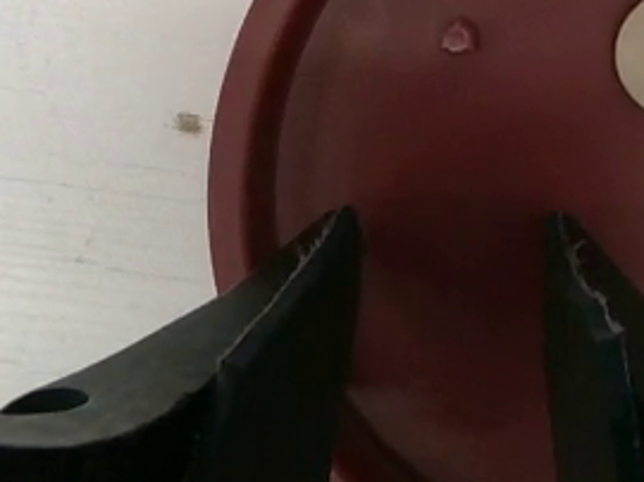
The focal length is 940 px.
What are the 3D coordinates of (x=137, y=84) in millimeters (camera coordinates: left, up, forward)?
(42, 37, 224)

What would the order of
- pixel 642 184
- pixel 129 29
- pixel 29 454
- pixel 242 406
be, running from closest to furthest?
pixel 29 454, pixel 242 406, pixel 642 184, pixel 129 29

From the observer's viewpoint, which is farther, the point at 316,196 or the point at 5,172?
the point at 5,172

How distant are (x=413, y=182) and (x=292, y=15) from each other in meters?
0.033

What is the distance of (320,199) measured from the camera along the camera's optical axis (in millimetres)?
155

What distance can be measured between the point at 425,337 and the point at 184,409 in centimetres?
8.6

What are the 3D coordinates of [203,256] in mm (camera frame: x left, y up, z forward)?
(27, -3, 232)

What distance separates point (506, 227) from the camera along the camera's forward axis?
0.149 meters

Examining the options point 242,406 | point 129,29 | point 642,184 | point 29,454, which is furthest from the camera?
point 129,29

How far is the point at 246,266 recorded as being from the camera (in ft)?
0.505

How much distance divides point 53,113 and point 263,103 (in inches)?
4.00

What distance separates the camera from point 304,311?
0.362 feet

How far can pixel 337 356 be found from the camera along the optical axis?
0.439ft

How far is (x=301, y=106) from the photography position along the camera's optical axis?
0.150 m

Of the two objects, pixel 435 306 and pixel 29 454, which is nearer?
pixel 29 454

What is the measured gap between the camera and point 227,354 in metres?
0.093

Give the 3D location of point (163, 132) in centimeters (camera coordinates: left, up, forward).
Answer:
(3.6, 2.6, 22.6)

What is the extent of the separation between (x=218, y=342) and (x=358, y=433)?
0.246 ft

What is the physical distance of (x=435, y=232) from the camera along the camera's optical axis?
153mm

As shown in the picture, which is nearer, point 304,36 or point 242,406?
point 242,406

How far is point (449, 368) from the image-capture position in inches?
6.26

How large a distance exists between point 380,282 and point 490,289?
0.72 inches

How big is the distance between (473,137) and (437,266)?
0.022 meters
